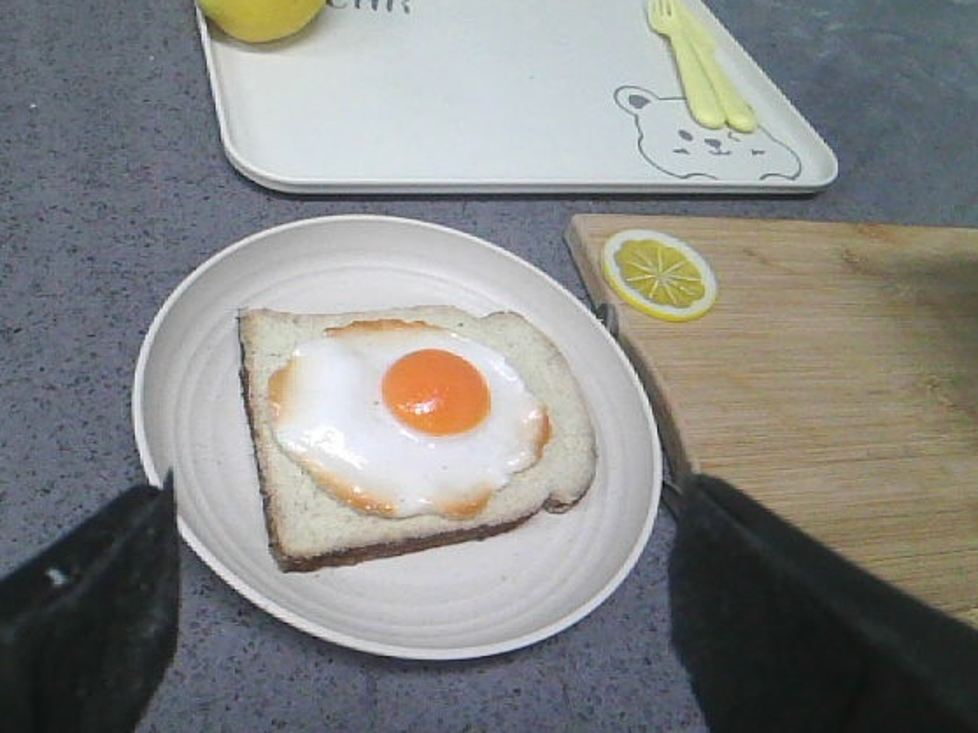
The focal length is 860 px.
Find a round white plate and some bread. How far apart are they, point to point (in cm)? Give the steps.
Round white plate: at (500, 593), depth: about 30.4 cm
Bread: at (318, 532), depth: about 28.9 cm
Difference across the image: about 6.7 cm
Depth difference = 30.4 - 28.9 = 1.5 cm
Distance = sqrt(difference across the image^2 + depth difference^2) = sqrt(6.7^2 + 1.5^2) = 6.9 cm
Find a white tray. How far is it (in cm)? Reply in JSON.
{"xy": [458, 71], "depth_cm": 54.3}
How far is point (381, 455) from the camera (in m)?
0.31
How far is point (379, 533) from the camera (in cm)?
29.4
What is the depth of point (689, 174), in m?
0.53
